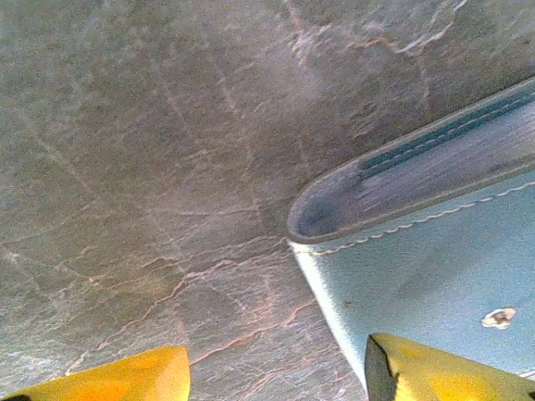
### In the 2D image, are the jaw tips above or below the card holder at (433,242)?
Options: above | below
below

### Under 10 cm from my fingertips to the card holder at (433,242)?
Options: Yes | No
Yes

